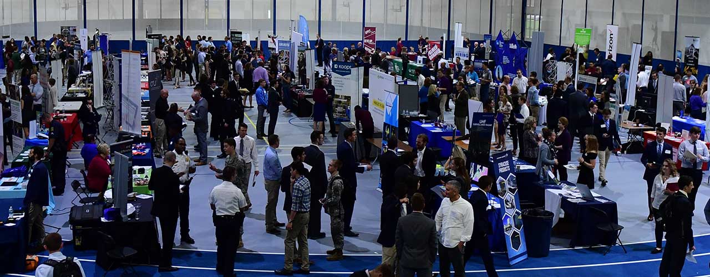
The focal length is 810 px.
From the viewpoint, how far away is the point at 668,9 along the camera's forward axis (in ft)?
109

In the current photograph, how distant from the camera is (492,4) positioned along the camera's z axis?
147ft

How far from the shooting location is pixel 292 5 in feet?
146

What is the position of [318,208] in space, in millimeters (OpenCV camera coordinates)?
(-542, 1023, 11961)

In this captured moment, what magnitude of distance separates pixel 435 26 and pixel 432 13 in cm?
76

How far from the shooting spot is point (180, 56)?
3111 centimetres

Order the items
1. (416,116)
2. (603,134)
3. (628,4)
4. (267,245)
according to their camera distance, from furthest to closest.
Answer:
1. (628,4)
2. (416,116)
3. (603,134)
4. (267,245)

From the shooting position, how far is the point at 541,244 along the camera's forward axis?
38.0 feet

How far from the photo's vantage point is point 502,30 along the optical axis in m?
44.3

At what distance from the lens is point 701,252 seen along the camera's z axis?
39.5ft

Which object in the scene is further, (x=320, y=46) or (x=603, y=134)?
(x=320, y=46)

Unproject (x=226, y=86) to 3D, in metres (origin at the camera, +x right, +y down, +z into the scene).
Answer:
(-3.46, -1.41, 21.86)

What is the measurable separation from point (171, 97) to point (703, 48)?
65.8ft

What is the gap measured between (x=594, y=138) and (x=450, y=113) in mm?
11014

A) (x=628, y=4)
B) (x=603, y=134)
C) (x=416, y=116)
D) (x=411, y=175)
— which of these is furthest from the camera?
(x=628, y=4)

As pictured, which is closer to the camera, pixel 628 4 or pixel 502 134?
pixel 502 134

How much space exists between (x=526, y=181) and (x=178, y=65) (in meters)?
20.1

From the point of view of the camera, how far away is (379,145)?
17219 mm

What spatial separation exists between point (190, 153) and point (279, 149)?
206 cm

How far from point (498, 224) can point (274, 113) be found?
29.9ft

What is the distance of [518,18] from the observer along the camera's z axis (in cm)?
4341

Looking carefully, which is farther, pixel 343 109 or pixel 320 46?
pixel 320 46

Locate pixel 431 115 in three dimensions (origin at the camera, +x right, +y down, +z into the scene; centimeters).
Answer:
(186, -56, 1981)
